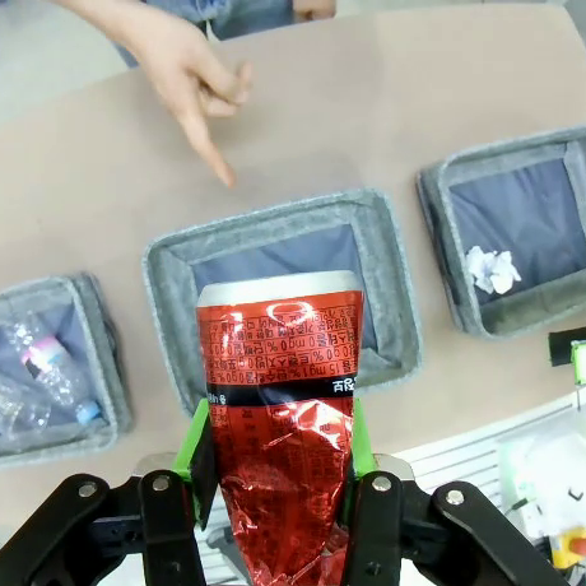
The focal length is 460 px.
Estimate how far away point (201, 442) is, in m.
0.124
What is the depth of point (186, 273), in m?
0.571
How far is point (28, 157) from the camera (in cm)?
58.1
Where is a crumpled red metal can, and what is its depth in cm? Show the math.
Location: (283, 421)
Edge pixels: (215, 439), (353, 425)
Size in the image = √((353 - 215)² + (439 - 425)²) = 139 px
True size ≈ 3.8 cm
Distance = focal length · true size / size in the image = 460 · 3.8 / 139 = 12.6 cm
